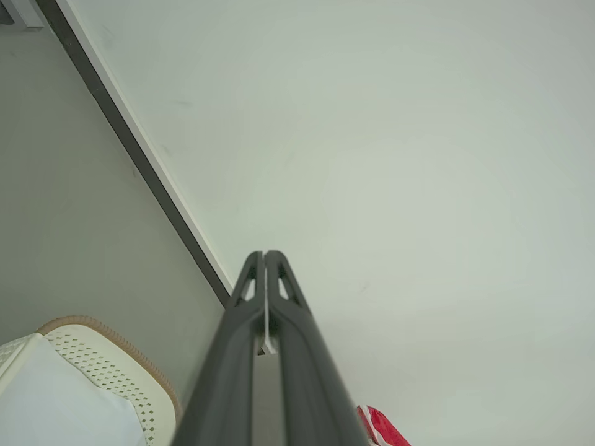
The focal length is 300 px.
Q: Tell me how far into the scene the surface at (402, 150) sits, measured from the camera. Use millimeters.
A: Roughly 694 millimeters.
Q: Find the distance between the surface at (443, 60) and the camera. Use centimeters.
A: Roughly 61.2 centimeters.
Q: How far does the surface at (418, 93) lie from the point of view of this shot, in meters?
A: Roughly 0.641 meters.
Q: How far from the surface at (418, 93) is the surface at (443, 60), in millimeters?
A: Roughly 69 millimeters.
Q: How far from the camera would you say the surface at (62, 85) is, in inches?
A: Roughly 22.8 inches.
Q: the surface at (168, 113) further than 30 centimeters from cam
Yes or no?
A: Yes.
